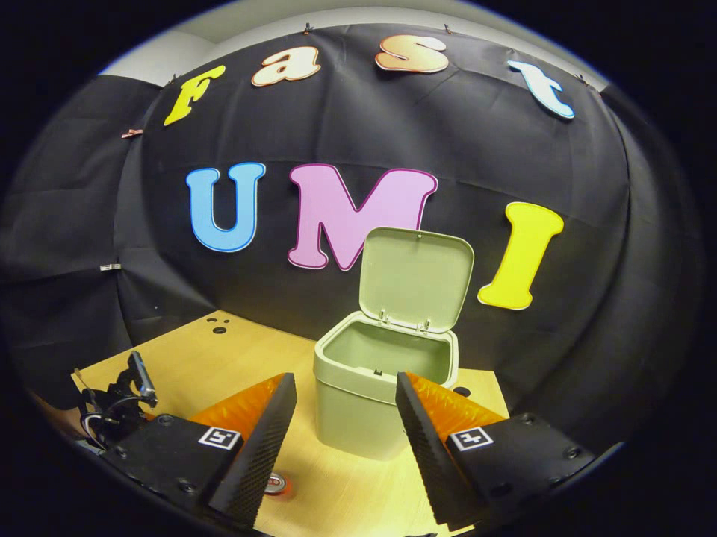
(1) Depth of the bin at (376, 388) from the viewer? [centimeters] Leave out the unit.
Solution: 24.9
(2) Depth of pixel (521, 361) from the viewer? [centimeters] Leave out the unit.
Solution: 56.6
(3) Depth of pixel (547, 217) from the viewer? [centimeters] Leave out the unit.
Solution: 41.1
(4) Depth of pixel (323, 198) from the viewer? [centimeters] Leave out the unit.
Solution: 54.4
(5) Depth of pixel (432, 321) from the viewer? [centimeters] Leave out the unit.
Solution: 41.5
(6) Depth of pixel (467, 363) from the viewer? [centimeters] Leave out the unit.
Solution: 62.3
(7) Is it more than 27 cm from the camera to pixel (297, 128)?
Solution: Yes
